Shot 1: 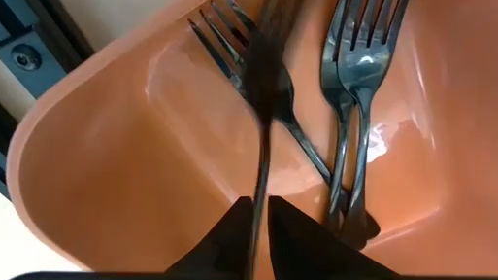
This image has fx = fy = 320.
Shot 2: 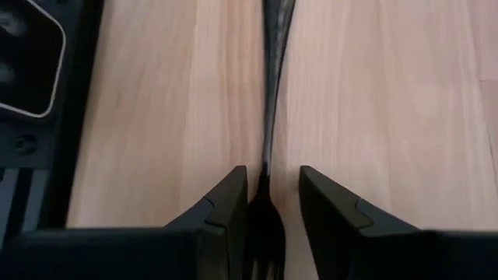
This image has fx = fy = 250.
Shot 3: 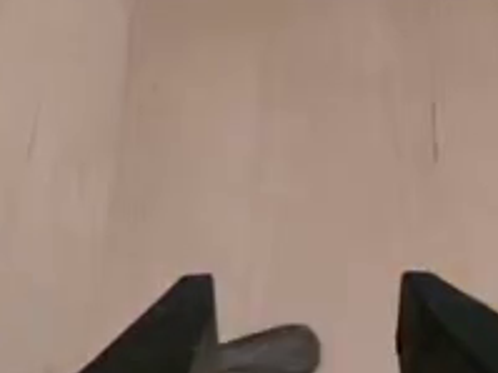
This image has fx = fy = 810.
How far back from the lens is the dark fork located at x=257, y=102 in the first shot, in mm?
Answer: 153 millimeters
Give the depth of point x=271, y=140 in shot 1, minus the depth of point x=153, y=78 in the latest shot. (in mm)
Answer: -116 millimeters
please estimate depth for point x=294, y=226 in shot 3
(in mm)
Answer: 276 millimeters
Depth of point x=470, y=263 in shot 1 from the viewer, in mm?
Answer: 178 millimeters
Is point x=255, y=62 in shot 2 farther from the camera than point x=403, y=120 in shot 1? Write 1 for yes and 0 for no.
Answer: 0
